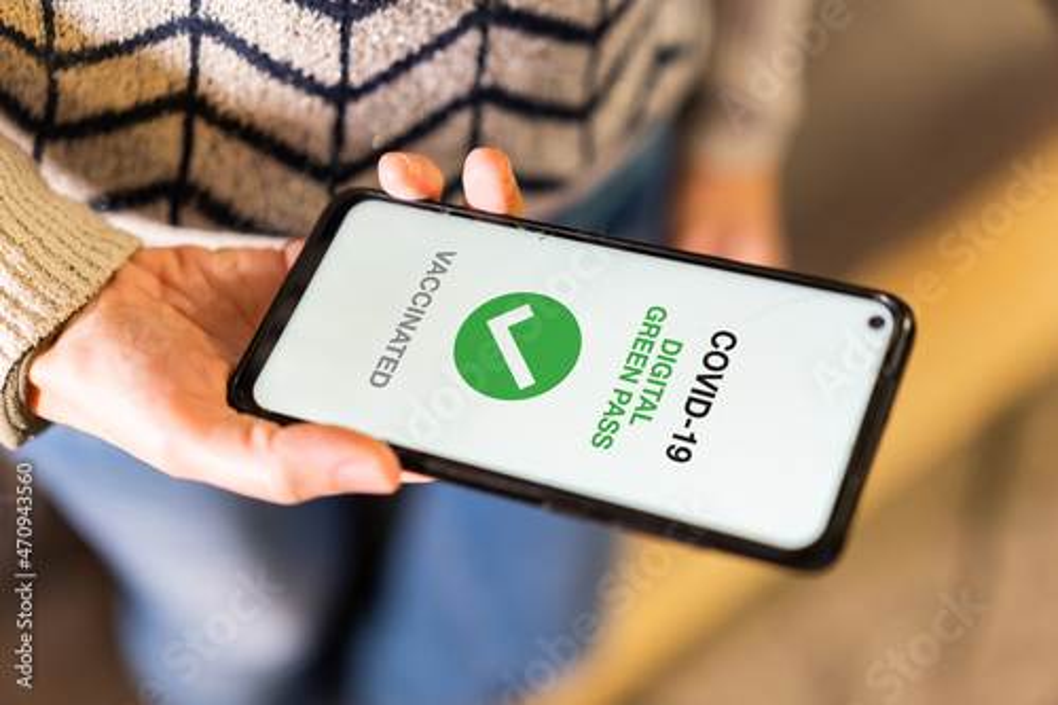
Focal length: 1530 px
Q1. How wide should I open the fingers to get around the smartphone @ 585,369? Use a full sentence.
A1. The width of the smartphone @ 585,369 is 6.5 cm.

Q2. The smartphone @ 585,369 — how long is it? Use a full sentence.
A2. The true length of the smartphone @ 585,369, not its pixel size, is 14.8 cm.

